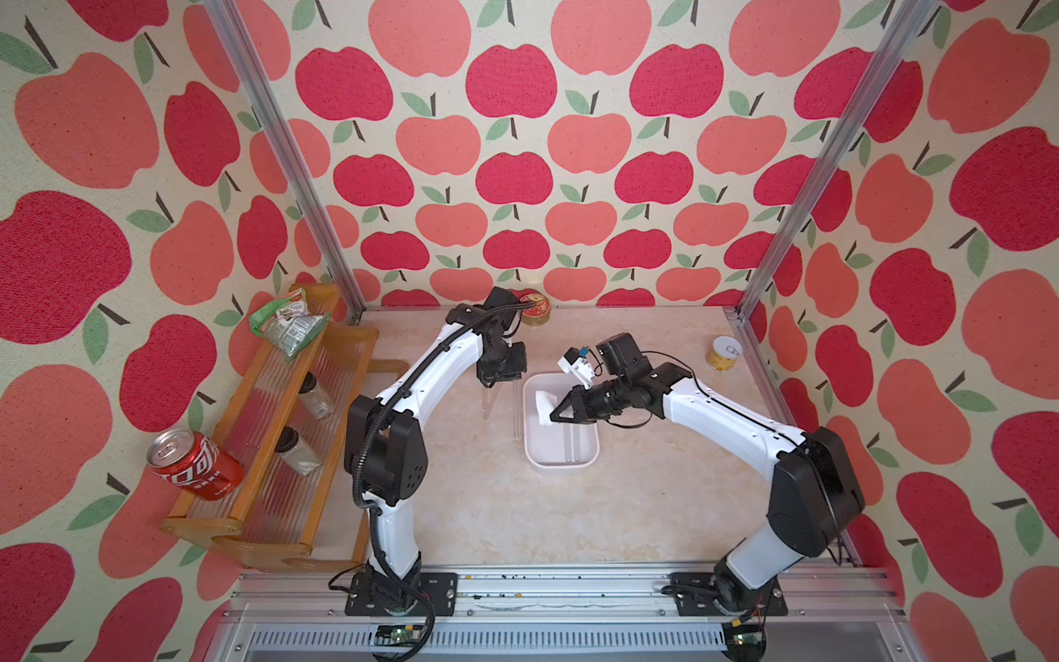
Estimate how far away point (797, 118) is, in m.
0.86
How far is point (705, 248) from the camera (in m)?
1.11
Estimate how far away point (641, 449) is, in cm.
94.5
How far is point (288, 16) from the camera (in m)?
0.73
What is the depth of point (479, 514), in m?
0.85
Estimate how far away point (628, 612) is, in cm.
74.5
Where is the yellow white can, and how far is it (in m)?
(725, 352), 1.057 m
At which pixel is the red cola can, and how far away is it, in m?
(192, 460), 0.516 m
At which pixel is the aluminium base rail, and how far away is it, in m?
(537, 616), 0.743 m
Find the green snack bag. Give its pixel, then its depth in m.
(287, 322), 0.743 m
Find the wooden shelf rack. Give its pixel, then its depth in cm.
(272, 428), 65.6 cm
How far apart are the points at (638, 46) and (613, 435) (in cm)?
81.8
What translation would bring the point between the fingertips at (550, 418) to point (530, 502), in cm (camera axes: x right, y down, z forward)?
-4.1, 19.2, 6.3
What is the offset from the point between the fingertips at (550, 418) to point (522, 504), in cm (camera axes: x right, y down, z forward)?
-5.7, 19.4, 6.0
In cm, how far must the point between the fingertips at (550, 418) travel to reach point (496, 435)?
21.2
